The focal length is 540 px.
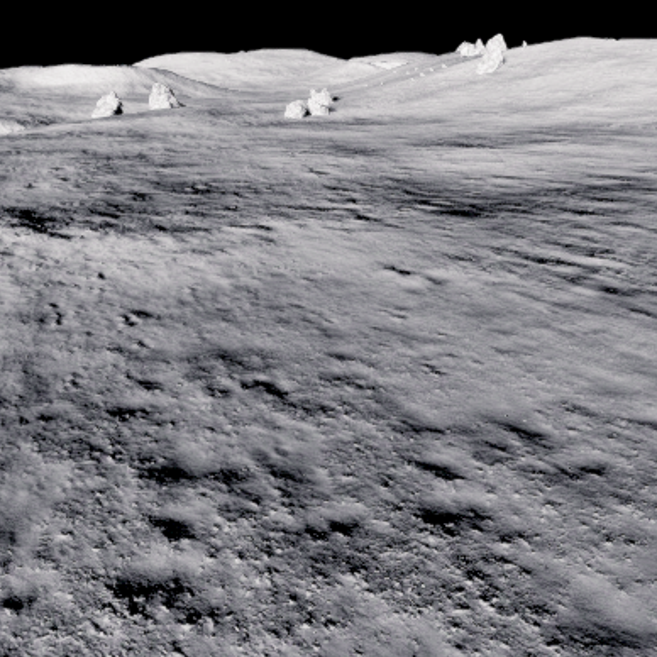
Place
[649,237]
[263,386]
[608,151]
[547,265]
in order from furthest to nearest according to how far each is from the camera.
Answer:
[608,151] > [649,237] > [547,265] > [263,386]

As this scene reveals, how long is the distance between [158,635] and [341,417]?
16.2 feet

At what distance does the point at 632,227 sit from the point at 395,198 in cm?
1053

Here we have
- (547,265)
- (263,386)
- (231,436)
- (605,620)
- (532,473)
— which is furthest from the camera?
(547,265)

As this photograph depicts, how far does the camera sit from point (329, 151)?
151ft

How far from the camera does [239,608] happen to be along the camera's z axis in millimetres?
6027

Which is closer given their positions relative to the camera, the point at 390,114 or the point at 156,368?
the point at 156,368

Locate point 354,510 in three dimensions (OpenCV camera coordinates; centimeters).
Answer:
(34, 257, 761)

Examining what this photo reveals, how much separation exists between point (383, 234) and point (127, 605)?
1788 cm

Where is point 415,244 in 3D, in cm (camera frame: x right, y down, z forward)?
(309, -305, 2053)

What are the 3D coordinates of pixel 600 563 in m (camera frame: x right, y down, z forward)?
(3.33, 2.92, 6.99)

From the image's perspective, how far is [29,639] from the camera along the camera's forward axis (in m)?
5.48

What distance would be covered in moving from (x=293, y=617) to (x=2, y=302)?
12989 mm

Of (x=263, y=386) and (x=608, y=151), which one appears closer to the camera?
(x=263, y=386)

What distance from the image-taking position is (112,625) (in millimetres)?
5708

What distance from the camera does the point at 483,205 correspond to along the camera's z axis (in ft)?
88.6

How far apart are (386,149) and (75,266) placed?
3366 cm

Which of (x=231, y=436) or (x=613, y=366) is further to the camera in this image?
(x=613, y=366)

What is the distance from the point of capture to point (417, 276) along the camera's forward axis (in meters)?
17.1

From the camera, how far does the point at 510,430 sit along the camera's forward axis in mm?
9586

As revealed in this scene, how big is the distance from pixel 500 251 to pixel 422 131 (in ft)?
136

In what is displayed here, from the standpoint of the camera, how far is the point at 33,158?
144 feet

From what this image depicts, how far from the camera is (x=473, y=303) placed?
49.5ft
